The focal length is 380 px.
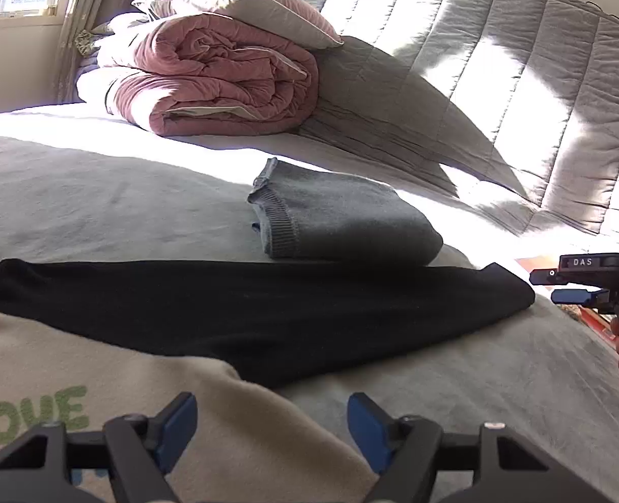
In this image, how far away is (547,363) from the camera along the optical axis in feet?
1.00

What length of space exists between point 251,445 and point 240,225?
0.867 feet

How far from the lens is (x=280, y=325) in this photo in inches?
9.70

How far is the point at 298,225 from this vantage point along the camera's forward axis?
1.140ft

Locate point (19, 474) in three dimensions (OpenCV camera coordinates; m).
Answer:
(-0.057, 0.042, 0.049)

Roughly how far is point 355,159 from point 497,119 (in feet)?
1.15

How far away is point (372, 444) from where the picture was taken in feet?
0.35

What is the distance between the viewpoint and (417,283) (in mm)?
364

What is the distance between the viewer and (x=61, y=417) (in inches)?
5.49

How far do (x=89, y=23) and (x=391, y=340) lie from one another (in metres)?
2.28

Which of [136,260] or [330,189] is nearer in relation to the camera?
[136,260]

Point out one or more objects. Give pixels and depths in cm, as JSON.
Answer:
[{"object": "rolled pink duvet", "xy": [221, 84], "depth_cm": 82.7}, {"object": "beige sweatshirt", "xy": [37, 385], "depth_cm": 15.0}, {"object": "folded grey sweater", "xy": [343, 222], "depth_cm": 36.1}]

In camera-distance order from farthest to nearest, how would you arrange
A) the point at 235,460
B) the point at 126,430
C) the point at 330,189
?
the point at 330,189 → the point at 235,460 → the point at 126,430

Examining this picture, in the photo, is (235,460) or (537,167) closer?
(235,460)

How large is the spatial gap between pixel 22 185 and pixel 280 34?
768 mm

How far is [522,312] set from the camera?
15.50 inches

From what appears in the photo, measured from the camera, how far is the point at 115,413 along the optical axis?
153 mm

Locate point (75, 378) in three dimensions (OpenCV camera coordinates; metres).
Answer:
(-0.123, 0.063, 0.164)
